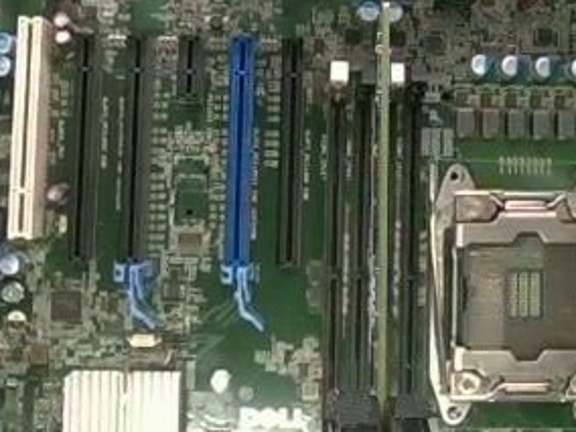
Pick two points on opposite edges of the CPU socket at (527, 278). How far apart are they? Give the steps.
Real span ≈ 8.3 cm
Edges: (526, 192), (529, 401)
Span in pixels = √((529 - 526)² + (401 - 192)²) = 209 px
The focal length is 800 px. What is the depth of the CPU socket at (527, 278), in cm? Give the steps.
Depth = focal length × real span / span in pixels = 800 × 8.3 / 209 = 31.8 cm
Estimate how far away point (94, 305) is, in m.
0.315
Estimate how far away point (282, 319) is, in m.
0.318
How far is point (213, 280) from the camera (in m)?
0.317
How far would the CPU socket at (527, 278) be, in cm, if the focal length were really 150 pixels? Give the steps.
Depth = focal length × real span / span in pixels = 150 × 8.3 / 209 = 6.0 cm
